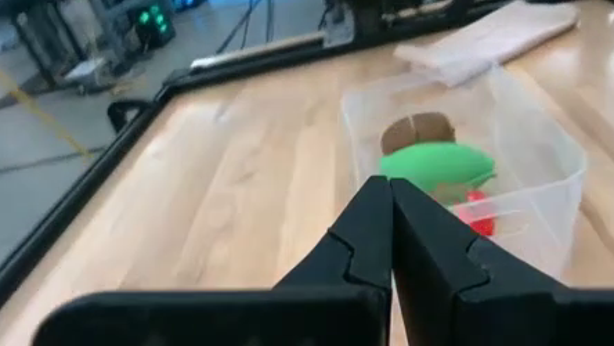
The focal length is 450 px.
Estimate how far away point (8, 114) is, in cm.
404.1
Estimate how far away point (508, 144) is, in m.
0.42
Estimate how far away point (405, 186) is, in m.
0.10
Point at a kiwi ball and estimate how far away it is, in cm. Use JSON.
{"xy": [416, 130], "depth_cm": 40.5}
